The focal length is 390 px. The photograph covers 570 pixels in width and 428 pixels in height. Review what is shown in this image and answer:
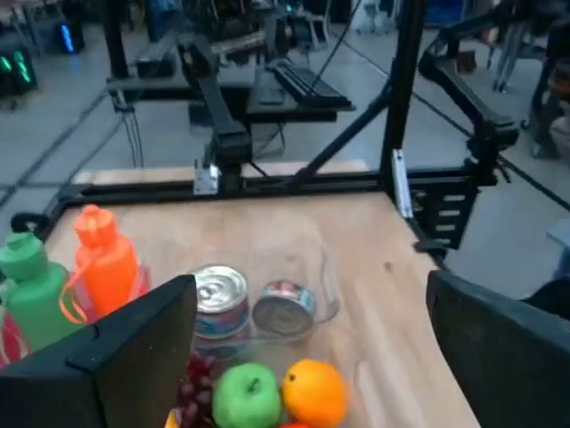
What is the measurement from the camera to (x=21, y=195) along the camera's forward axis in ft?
7.78

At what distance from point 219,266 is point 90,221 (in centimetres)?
16.5

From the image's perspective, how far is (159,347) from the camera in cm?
8.0

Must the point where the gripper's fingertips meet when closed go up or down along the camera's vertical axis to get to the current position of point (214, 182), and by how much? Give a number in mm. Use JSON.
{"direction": "up", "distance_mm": 92}

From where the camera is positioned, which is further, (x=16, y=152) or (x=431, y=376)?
(x=16, y=152)

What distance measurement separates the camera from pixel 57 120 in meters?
3.40

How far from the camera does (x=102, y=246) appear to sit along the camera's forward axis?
0.47 m

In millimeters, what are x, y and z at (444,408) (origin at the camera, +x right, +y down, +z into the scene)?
(195, 238, 471)

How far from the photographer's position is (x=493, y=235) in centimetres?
220.1

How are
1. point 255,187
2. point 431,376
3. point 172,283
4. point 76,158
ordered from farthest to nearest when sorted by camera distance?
point 76,158 → point 255,187 → point 431,376 → point 172,283

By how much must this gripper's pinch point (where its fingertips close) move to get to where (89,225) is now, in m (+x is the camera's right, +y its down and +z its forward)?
(-0.242, -0.006, 0.344)

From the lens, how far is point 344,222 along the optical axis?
2.632 ft

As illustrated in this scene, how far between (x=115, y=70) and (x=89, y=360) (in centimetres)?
127.8

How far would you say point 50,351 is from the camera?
0.06 metres

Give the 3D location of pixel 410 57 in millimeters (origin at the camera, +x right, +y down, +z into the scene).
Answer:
(240, -300, 745)

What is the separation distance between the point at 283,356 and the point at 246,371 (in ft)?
0.38

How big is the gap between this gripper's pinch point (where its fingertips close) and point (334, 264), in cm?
59.2

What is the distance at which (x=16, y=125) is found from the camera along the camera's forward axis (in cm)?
329.7

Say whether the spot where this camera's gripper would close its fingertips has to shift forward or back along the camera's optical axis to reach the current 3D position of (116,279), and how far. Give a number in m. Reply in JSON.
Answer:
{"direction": "forward", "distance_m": 0.379}

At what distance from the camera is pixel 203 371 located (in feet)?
1.39

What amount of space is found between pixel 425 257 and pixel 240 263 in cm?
34.0

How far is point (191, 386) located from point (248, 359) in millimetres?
104

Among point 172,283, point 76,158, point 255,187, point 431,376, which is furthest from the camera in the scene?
point 76,158

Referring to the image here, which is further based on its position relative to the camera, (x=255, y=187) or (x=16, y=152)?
(x=16, y=152)

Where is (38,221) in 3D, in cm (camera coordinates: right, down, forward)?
(-48.4, 1.5, 73.5)

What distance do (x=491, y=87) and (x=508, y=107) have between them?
524 mm

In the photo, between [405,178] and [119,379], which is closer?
[119,379]
